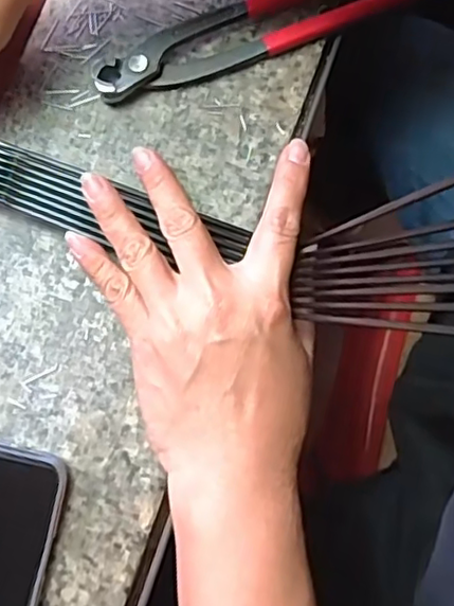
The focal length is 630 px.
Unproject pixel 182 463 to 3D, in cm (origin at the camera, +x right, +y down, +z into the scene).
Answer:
(-2.1, 6.5, 28.7)

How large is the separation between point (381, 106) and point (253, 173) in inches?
9.20

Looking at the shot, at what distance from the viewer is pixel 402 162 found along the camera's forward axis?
20.35 inches

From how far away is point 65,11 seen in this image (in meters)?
0.34

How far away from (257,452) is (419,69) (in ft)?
1.19

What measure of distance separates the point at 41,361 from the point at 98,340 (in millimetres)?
30

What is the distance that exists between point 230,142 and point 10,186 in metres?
0.12

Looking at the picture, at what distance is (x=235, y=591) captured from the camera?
267 millimetres

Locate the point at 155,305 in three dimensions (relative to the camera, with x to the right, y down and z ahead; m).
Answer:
(-0.033, -0.001, 0.286)

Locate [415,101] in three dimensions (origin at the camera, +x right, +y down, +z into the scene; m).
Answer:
(0.151, -0.165, 0.503)

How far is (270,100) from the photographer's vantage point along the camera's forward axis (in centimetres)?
33.3

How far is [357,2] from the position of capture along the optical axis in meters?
0.33

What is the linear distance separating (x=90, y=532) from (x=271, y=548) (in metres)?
0.09

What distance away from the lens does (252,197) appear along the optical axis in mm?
326

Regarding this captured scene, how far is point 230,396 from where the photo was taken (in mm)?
281

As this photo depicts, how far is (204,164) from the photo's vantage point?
12.89 inches

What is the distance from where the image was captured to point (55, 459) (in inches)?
11.86
